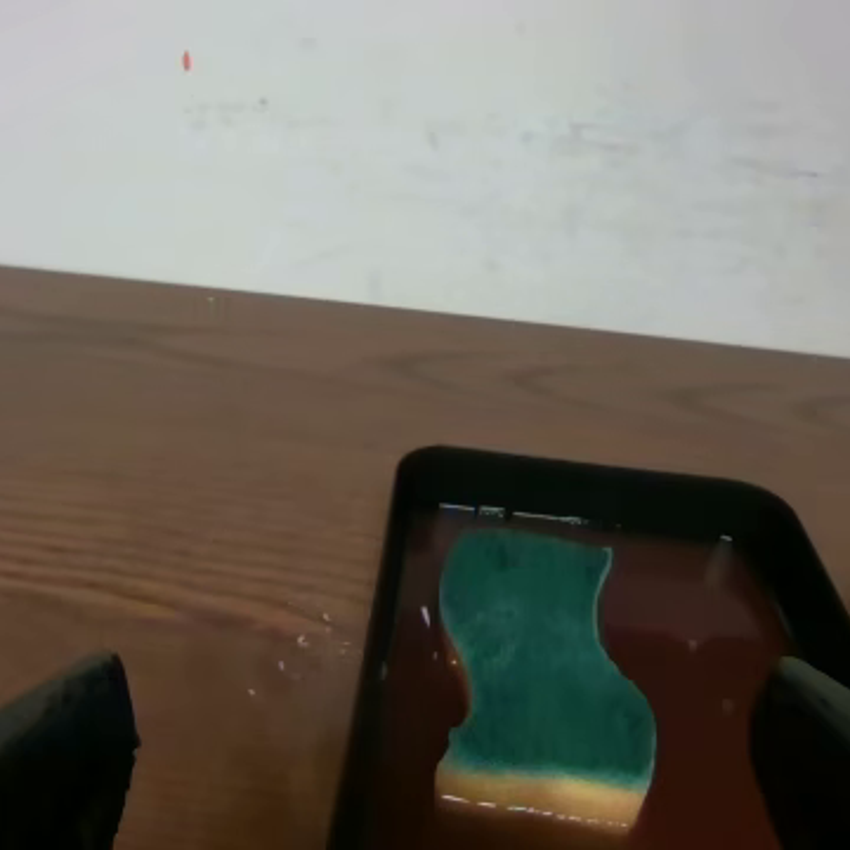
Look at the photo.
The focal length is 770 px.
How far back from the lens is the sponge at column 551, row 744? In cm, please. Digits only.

24.9

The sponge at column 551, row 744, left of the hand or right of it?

right

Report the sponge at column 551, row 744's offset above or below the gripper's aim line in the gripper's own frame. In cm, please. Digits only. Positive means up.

-13.1

